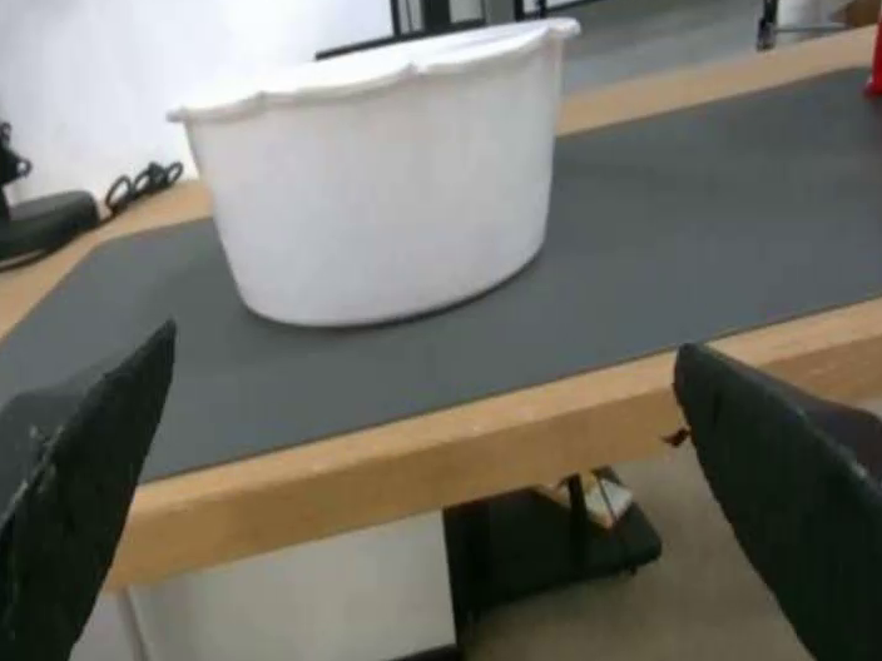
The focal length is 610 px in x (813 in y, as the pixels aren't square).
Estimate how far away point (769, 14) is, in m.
2.156
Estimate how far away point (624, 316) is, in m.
0.283
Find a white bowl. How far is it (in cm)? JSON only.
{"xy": [377, 179], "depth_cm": 27.9}
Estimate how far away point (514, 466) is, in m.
0.250
